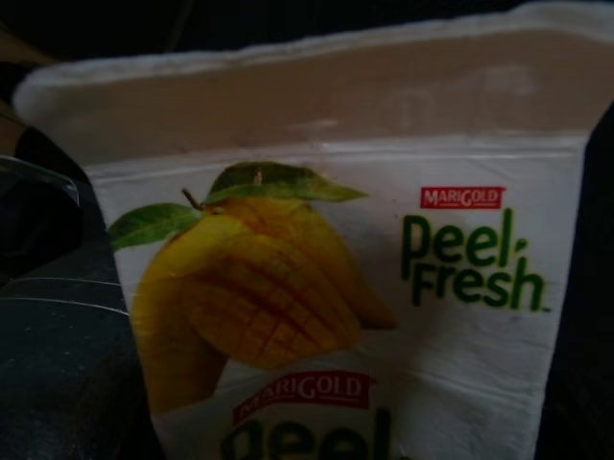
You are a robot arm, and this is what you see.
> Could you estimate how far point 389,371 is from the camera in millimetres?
Point 389,371 sits 65 mm from the camera.
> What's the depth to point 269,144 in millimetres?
From the viewpoint of this photo, point 269,144 is 61 mm away.
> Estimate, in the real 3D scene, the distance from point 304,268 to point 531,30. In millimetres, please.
Going straight from point 304,268 to point 531,30 covers 47 mm.
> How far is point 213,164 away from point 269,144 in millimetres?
The Euclidean distance from point 213,164 to point 269,144 measures 10 mm.
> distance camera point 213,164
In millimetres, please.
From the viewpoint of this photo, point 213,164 is 62 mm away.
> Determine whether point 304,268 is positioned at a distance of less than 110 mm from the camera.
Yep.
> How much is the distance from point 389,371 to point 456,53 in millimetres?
The 3D distance between point 389,371 and point 456,53 comes to 51 mm.
